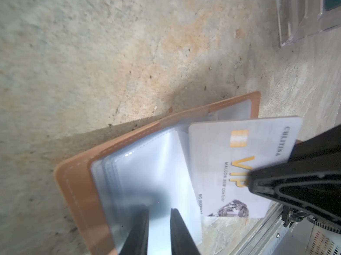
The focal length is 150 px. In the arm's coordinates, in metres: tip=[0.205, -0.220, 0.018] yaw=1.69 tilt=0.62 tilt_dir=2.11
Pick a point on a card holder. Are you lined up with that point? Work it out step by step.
Card holder: at (75, 185)
Going straight down, the gripper lands at: (149, 206)
Gap right in the picture ≈ -0.042 m
Gap up in the picture ≈ 0.029 m
Picture right, in the arm's axes = (cos(yaw), sin(yaw)) = (cos(1.69), sin(1.69)) = (-0.119, 0.993)
Picture up, in the arm's axes = (-sin(yaw), cos(yaw)) = (-0.993, -0.119)
Move = gap right × picture right + gap up × picture up = -0.042 × (-0.119, 0.993) + 0.029 × (-0.993, -0.119) = (-0.024, -0.045) m
Target = tip + move = (0.205, -0.220) + (-0.024, -0.045) = (0.181, -0.265) m
Length of the move = √((-0.024)² + (-0.045)²) = 0.051 m
Lined up (within 0.02 m)? 0.051 ≥ 0.02, so no
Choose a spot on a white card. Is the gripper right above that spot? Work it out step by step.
White card: at (240, 165)
Going straight down, the gripper lands at: (149, 206)
Gap right in the picture ≈ 0.053 m
Gap up in the picture ≈ 0.029 m
Picture right, in the arm's axes = (cos(yaw), sin(yaw)) = (cos(1.69), sin(1.69)) = (-0.119, 0.993)
Picture up, in the arm's axes = (-sin(yaw), cos(yaw)) = (-0.993, -0.119)
Move = gap right × picture right + gap up × picture up = 0.053 × (-0.119, 0.993) + 0.029 × (-0.993, -0.119) = (-0.035, 0.049) m
Target = tip + move = (0.205, -0.220) + (-0.035, 0.049) = (0.170, -0.171) m
Length of the move = √((-0.035)² + 0.049²) = 0.060 m
Lined up (within 0.02 m)? 0.060 ≥ 0.02, so no
